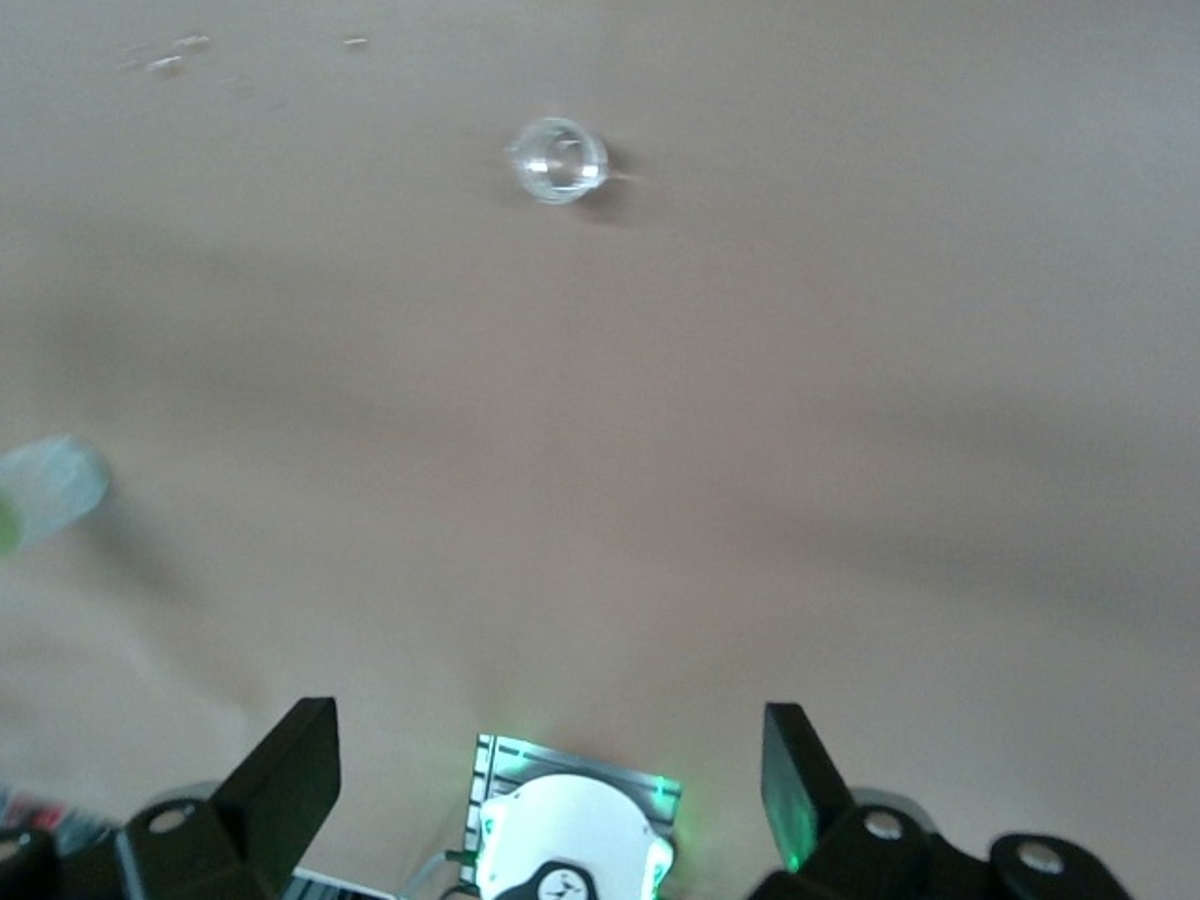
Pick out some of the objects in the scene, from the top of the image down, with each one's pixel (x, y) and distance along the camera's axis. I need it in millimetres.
clear glass cup: [557, 160]; 486 mm
translucent plastic bottle: [47, 484]; 595 mm

